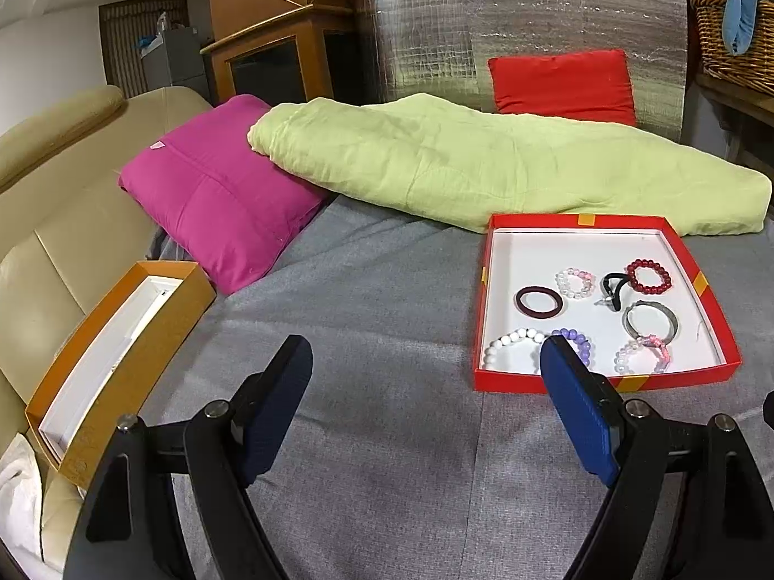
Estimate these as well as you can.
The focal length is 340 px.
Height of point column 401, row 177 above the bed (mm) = 84
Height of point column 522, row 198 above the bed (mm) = 45
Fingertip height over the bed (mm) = 161
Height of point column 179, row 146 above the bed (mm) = 199
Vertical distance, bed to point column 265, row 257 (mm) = 16
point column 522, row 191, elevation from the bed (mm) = 52
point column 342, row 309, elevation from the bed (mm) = 0
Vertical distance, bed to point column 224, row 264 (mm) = 36
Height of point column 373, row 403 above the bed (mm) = 0
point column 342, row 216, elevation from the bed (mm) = 17
